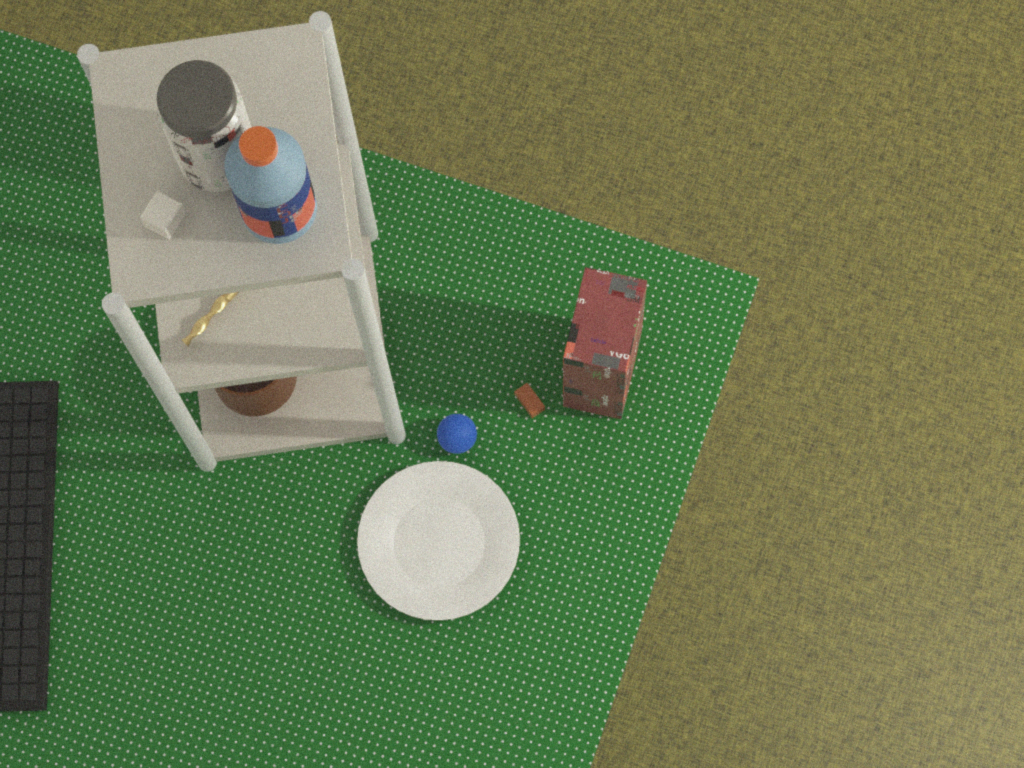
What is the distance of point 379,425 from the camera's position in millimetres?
2483

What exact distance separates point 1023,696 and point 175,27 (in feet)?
5.26

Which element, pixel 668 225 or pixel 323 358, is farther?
pixel 668 225

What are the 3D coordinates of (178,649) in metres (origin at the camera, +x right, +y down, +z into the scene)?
(-0.352, 0.280, 2.435)

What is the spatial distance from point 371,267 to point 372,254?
2.7 cm

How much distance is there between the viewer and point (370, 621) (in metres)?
2.44

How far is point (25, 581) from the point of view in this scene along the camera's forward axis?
96.15 inches

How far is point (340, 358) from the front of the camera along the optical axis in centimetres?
222.8

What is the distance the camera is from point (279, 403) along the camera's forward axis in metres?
2.48

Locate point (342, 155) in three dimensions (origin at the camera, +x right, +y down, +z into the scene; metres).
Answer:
(-0.168, -0.227, 2.288)

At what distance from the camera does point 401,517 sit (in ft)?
8.09

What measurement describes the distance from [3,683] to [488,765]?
515mm

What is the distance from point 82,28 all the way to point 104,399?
1185mm

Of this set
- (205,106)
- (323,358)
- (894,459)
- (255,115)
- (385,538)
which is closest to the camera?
(205,106)

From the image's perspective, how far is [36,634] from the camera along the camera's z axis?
95.51 inches

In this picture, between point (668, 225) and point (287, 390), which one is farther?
point (668, 225)

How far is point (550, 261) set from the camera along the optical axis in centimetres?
254.9
